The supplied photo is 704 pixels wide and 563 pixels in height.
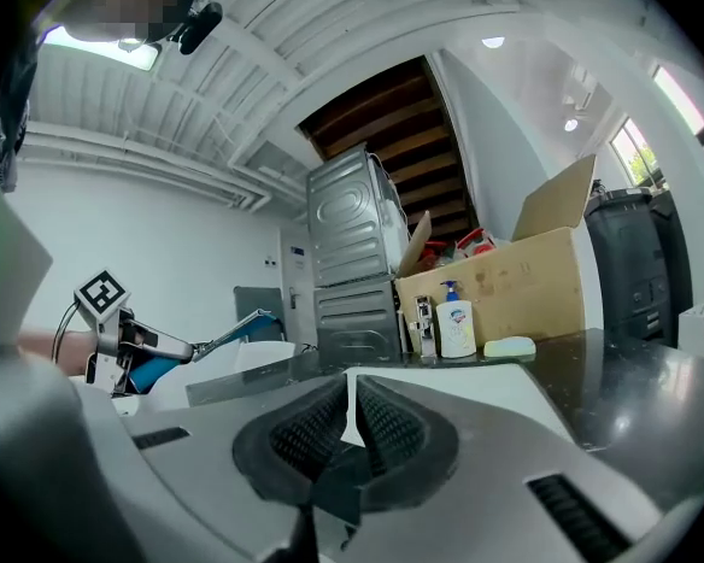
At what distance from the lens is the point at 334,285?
108.4 cm

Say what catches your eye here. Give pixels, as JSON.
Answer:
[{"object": "squeegee", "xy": [247, 327]}]

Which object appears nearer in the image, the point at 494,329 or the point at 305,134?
the point at 494,329

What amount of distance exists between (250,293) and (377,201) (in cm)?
185.8

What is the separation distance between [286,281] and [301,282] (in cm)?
32.9

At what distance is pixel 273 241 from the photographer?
2.77 m

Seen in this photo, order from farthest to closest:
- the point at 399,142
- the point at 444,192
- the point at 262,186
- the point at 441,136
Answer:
the point at 262,186 → the point at 444,192 → the point at 399,142 → the point at 441,136

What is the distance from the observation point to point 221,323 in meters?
1.92

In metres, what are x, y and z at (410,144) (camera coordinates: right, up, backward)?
(0.598, 1.405, -1.559)

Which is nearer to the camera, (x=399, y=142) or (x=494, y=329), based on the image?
(x=494, y=329)

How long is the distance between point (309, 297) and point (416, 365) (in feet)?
9.49

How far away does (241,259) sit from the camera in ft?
7.51

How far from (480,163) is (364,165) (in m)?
1.26

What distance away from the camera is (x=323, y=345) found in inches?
43.09

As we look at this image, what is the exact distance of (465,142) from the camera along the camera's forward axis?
1.47m

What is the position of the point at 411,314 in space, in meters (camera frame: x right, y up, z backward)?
(0.197, -0.107, -0.578)

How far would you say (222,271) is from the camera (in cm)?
204.8

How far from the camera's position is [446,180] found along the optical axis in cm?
184.3
